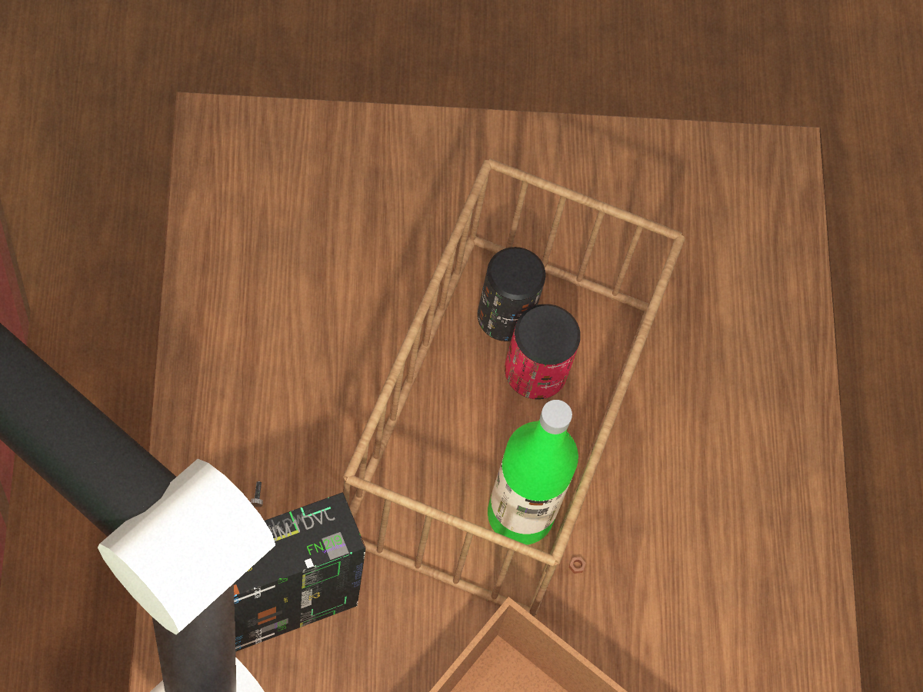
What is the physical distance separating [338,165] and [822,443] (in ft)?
2.176

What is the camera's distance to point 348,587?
6.683 ft

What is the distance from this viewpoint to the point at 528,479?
78.41 inches

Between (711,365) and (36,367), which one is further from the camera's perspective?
(711,365)

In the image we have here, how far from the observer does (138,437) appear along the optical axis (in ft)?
9.542

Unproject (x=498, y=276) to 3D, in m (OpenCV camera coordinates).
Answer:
(0.041, -0.078, 2.163)

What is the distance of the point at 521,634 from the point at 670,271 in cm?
42.2

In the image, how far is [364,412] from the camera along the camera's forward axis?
221.5 cm

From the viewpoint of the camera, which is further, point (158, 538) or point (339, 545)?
point (339, 545)

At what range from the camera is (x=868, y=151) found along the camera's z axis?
322.6 cm

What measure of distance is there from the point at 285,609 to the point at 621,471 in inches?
17.14

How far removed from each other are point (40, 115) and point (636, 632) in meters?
1.475

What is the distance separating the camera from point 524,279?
2.165m

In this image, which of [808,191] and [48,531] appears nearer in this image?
[808,191]

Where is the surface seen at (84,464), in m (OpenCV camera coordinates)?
(-0.272, 0.086, 1.403)

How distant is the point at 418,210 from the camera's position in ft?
7.631

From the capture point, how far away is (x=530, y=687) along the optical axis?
2100mm
